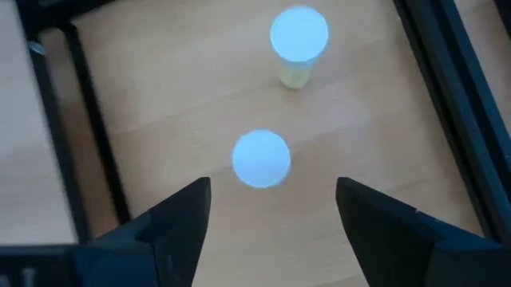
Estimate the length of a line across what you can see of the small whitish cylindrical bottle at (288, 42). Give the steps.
Real size ≈ 2.5 cm
Edge pixels: (270, 33), (319, 57)
Size in the image = √((319 − 270)² + (57 − 33)²) = 55 px
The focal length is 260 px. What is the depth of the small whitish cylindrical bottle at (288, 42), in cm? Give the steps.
Depth = focal length × real size / size in the image = 260 × 2.5 / 55 = 11.8 cm
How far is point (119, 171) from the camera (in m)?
0.193
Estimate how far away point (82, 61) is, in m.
0.194
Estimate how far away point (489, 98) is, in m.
0.140
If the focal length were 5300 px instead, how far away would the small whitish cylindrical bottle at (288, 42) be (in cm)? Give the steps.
Depth = focal length × real size / size in the image = 5300 × 2.5 / 55 = 240.9 cm
